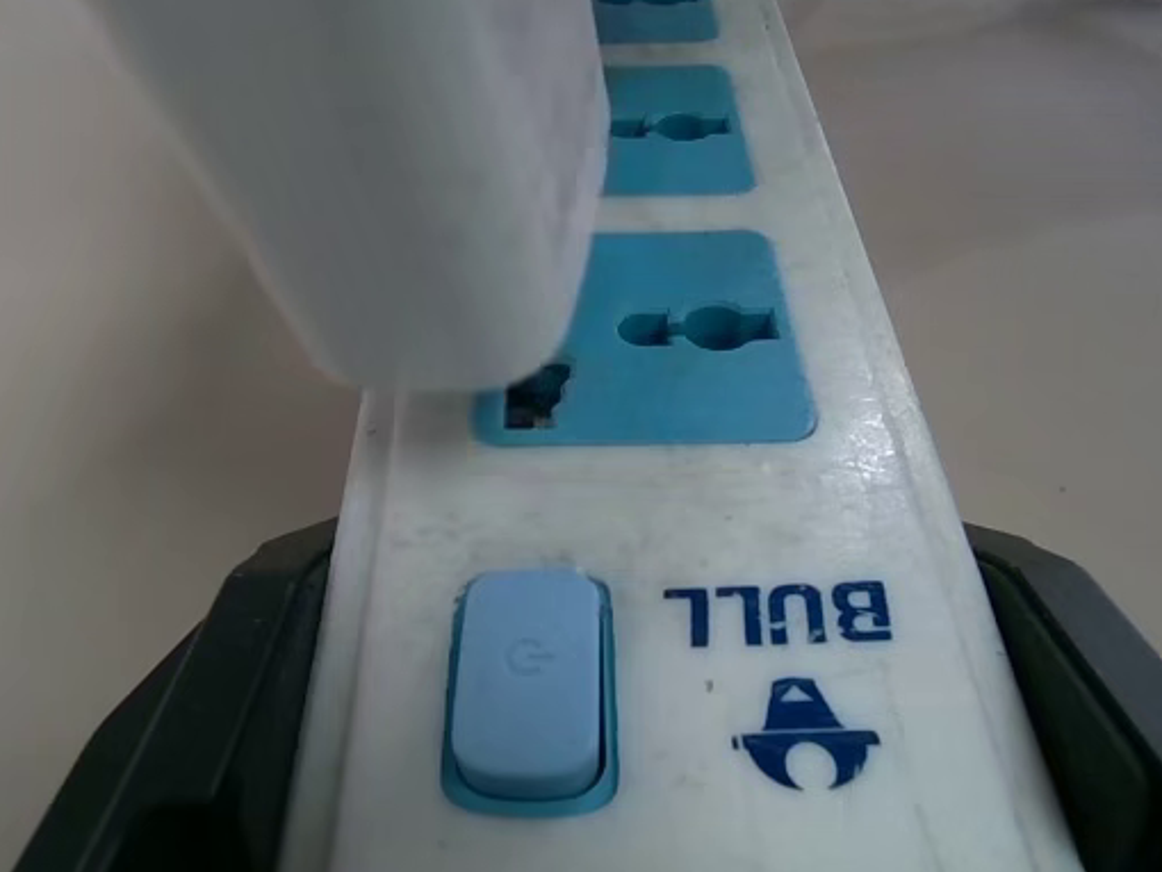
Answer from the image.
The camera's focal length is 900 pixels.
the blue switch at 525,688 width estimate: 1.2 cm.
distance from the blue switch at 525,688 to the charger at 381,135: 3.9 cm.
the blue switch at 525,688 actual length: 1.8 cm.
